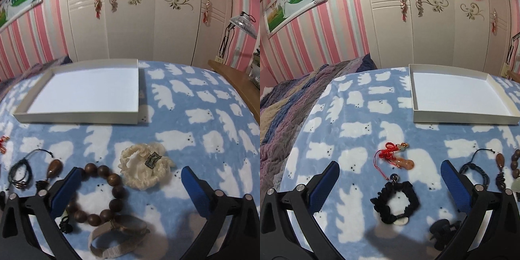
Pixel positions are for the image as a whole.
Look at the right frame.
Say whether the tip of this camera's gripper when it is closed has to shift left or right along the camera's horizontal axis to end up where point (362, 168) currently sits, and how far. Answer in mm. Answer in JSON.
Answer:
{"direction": "left", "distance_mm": 46}

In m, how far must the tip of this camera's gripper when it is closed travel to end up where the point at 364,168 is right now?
0.091

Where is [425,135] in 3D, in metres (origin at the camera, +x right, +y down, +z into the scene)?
(0.070, 0.010, 0.235)

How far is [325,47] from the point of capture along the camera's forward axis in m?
1.312

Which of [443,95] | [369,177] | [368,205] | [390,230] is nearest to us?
[390,230]

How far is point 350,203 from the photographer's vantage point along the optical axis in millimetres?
164

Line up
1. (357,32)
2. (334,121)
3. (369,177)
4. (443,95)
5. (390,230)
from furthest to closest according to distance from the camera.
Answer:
(357,32) → (443,95) → (334,121) → (369,177) → (390,230)

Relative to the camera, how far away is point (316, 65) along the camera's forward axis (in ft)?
4.960

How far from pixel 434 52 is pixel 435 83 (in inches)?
33.83

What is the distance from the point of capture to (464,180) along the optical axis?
2.89 inches

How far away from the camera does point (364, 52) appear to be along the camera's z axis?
4.698 ft

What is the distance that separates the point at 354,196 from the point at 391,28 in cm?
113.0

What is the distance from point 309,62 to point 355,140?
2030 millimetres

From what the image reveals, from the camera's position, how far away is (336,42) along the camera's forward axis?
50.38 inches

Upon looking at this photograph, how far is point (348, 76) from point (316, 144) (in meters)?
0.310

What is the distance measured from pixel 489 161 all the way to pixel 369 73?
0.449 metres

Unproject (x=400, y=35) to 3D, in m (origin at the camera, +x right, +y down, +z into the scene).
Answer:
(0.091, -0.803, 0.822)

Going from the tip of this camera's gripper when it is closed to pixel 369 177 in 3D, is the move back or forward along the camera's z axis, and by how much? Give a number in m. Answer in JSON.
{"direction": "forward", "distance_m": 0.061}

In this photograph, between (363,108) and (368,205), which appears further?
(363,108)

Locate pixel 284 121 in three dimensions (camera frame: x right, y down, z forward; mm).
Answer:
(-784, -63, 666)

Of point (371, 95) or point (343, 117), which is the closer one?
point (343, 117)

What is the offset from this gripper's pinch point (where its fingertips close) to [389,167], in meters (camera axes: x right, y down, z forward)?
(0.001, 0.030, 0.070)

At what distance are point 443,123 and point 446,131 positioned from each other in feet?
0.079

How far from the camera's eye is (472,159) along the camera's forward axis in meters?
0.189

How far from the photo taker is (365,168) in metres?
0.202

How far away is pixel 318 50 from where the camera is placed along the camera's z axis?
132.2cm

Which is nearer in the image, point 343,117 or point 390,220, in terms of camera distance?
point 390,220
